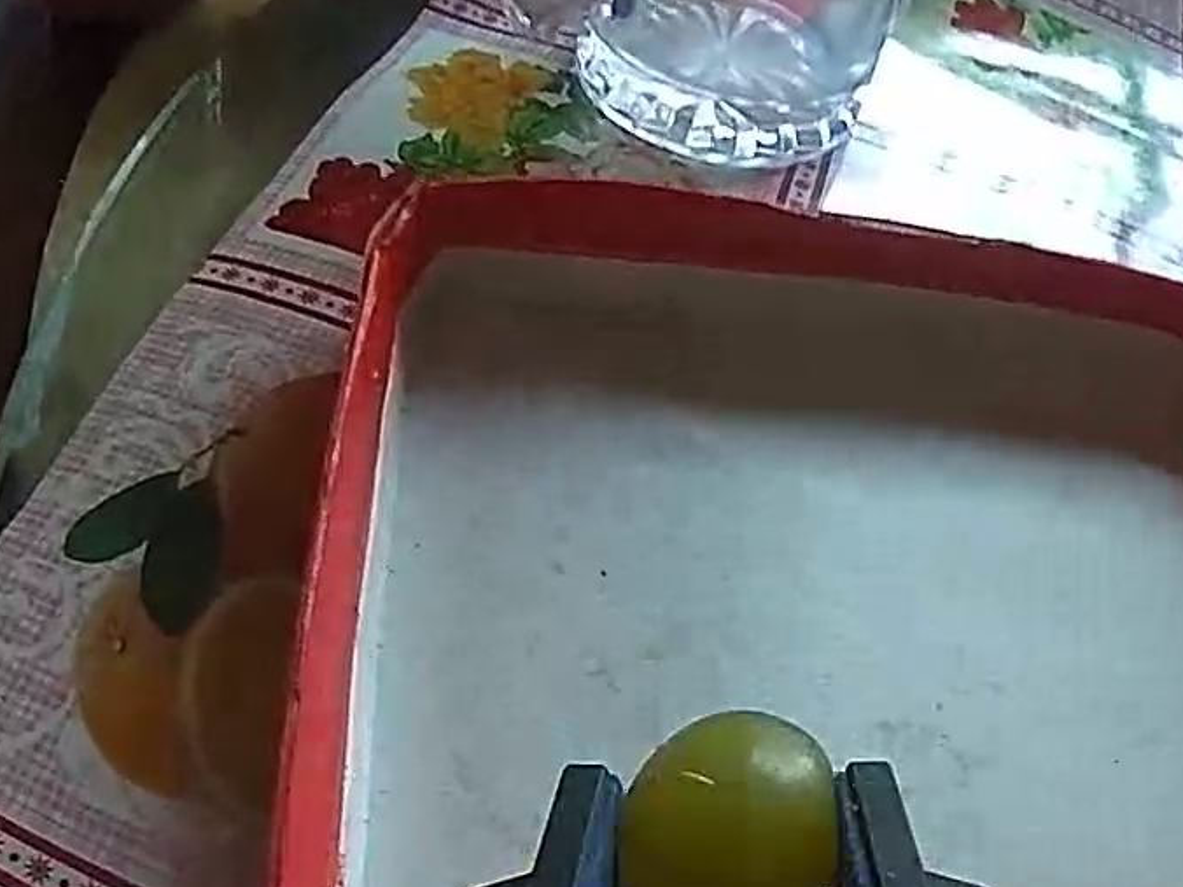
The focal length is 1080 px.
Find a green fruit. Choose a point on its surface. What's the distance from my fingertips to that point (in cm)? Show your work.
Where the fingertips would meet: pixel (719, 799), depth ≈ 13.1 cm
Green fruit: pixel (732, 803), depth ≈ 11.2 cm
Forward = object depth - fingertip depth = 11.2 - 13.1 = -1.9 cm
Right of the fingertips ≈ 0.1 cm
Down from the fingertips ≈ -0.5 cm
Distance = sqrt(forward^2 + right^2 + down^2) = sqrt((-1.9)^2 + 0.1^2 + (-0.5)^2) = 2.0 cm
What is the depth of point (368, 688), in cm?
15.9
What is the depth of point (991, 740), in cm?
18.1
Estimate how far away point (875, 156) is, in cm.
27.9
